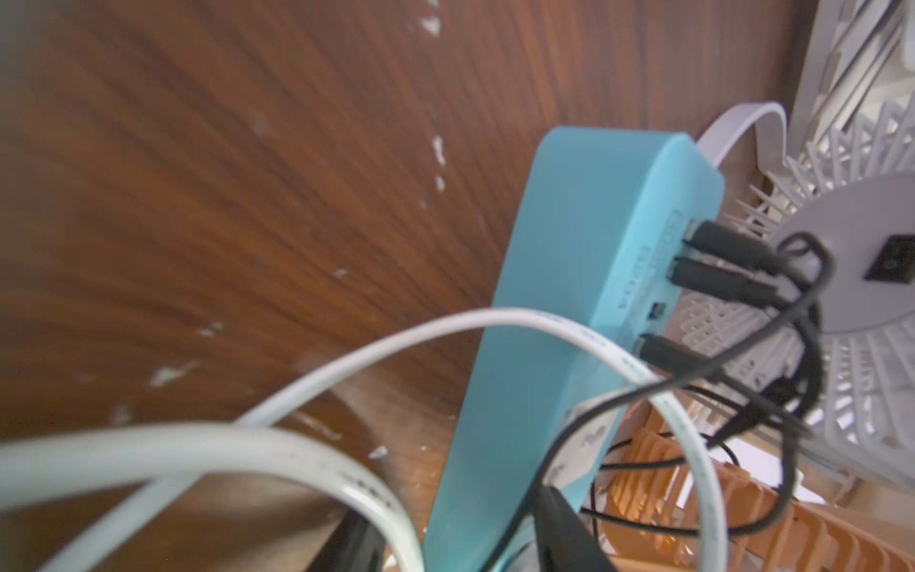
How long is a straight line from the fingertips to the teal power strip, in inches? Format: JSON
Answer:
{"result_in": 3.4}
